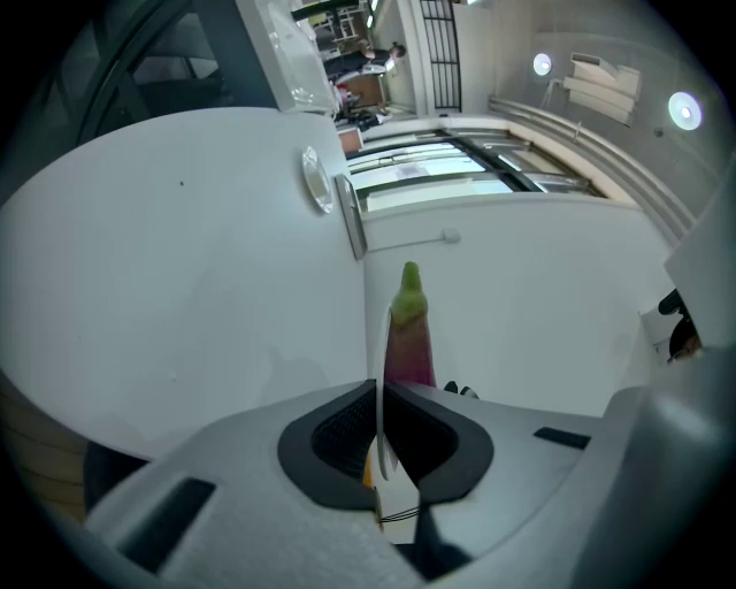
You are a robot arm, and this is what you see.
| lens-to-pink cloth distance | Can't see any pink cloth |
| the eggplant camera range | 0.108 m |
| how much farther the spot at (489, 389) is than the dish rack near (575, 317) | Not found |
